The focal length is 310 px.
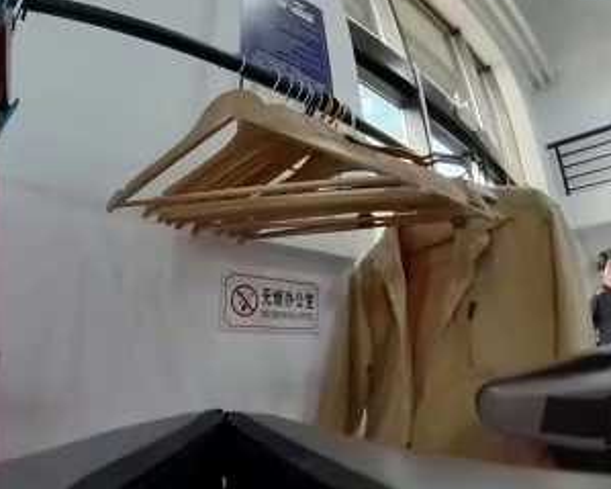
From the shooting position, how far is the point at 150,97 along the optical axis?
532 millimetres

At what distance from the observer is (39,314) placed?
352mm

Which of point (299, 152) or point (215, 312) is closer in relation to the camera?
point (299, 152)

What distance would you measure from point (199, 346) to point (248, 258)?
0.203m

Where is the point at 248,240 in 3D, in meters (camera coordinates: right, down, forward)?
(-0.106, -0.008, 0.571)

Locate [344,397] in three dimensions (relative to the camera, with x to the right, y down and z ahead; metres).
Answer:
(0.098, 0.340, 0.660)

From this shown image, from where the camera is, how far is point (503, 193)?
1.716 ft

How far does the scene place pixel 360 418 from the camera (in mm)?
659

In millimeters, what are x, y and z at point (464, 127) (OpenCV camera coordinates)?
(1200, -849, 2221)

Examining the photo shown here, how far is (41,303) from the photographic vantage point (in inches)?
14.06

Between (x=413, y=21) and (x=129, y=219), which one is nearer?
(x=129, y=219)

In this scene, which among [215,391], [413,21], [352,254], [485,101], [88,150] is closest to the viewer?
[88,150]

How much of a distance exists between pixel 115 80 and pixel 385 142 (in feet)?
1.796

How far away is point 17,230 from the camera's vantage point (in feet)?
1.134

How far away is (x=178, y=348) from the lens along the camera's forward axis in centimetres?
49.8

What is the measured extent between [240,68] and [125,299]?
1.350 ft

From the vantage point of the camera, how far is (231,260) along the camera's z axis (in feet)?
1.959

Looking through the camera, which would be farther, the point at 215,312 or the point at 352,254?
the point at 352,254

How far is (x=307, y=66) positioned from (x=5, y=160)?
2.479 ft

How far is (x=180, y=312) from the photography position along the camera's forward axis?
0.512 metres

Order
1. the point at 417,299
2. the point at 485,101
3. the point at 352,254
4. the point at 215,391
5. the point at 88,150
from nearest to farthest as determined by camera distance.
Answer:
the point at 88,150 < the point at 215,391 < the point at 417,299 < the point at 352,254 < the point at 485,101

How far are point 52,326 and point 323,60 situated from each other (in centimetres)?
94.9

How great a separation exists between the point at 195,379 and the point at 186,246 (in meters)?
0.251
